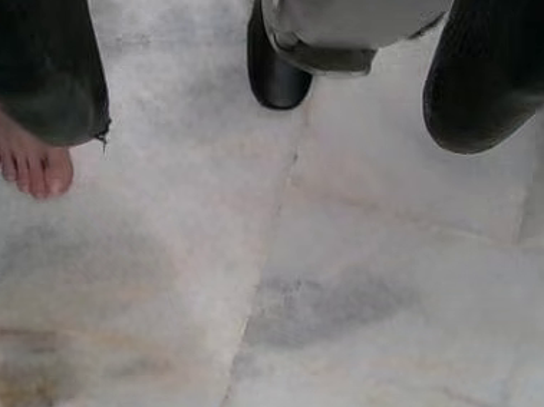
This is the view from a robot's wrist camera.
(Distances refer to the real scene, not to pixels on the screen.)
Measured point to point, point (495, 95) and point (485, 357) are 24.9 in apart.
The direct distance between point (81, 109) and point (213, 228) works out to 20.7 in.
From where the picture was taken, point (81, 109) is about 3.7 in away.
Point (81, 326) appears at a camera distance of 24.2 in.
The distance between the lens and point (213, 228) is 24.2 in.
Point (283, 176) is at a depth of 24.3 in.
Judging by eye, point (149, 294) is 24.4 in from the camera.
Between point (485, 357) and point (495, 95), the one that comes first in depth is point (495, 95).
